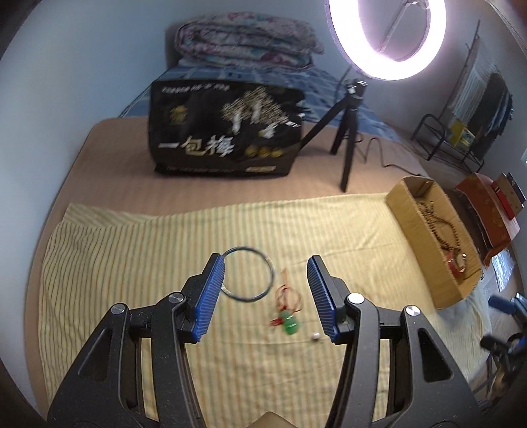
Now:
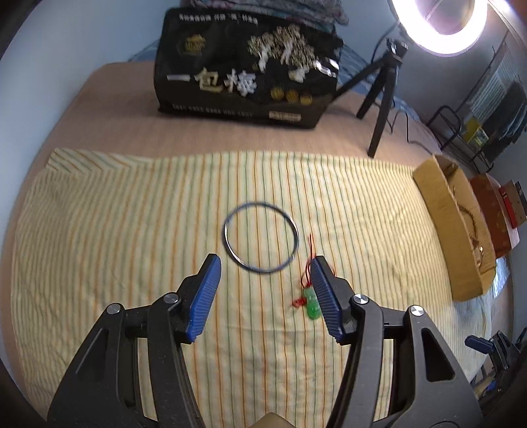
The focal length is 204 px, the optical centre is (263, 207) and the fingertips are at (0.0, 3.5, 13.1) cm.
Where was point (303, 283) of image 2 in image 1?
[279, 307]
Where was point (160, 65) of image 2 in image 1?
[152, 134]
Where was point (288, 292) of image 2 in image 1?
[268, 315]
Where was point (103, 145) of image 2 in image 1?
[111, 202]
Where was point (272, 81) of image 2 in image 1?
[246, 140]
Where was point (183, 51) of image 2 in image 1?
[169, 121]
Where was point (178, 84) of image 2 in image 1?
[168, 150]
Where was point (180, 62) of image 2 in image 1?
[167, 131]
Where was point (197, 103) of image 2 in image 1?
[186, 165]
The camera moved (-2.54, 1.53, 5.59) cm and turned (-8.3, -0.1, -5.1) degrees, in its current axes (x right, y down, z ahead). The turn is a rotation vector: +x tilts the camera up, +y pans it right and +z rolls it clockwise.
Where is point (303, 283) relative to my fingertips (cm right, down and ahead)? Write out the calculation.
Match in image 1: (279, 307)
Lens distortion: small
Corrected for the turn = (279, 307) rotated by (8.3, 0.1, 5.1) degrees = (271, 274)
Parallax in x = 271 - 303 = -32 px
Pixels from centre = 271 - 263 = 8 px
Depth = (focal length * move right - pixels from centre * move ahead) / parallax = (204 * (-2.54) - 8 * 5.59) / (-32) = (-518.16 - 44.72) / (-32) = -562.88 / (-32) = 17.6 cm
Right of the camera ~ 3.6 cm
Down from the camera ~ 7.0 cm
From the fingertips = (right, down, depth) - fingertips = (3.6, 7.0, 17.6) - (0.0, 3.5, 13.1) = (3.6, 3.5, 4.5) cm
Would closing now pinch that exact spot? no
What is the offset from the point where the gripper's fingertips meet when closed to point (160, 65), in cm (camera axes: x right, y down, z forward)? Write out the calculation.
Match in image 1: (152, 134)
Lens distortion: too large to triangulate
Depth by eye ~ 17.7 cm
Right of the camera ~ -12.5 cm
Down from the camera ~ -17.2 cm
From the fingertips = (right, down, depth) - fingertips = (-12.5, -17.2, 17.7) - (0.0, 3.5, 13.1) = (-12.5, -20.7, 4.6) cm
Would closing now pinch that exact spot? no
